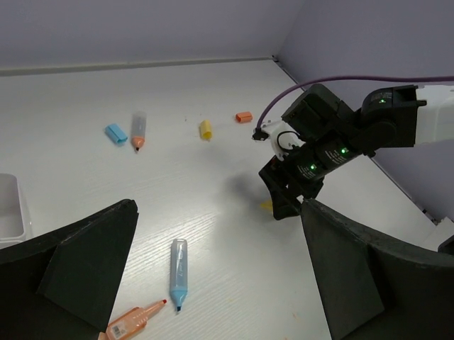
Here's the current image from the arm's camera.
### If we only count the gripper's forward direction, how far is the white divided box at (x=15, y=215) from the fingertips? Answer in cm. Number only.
11.2

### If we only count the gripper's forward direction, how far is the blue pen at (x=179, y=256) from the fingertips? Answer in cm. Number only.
8.2

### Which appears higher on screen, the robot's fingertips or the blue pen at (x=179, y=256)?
the robot's fingertips

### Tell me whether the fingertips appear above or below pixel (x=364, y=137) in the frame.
below

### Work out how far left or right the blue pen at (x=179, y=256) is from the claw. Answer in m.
left: 0.068

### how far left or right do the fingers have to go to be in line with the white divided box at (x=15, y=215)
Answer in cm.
left: 28.7

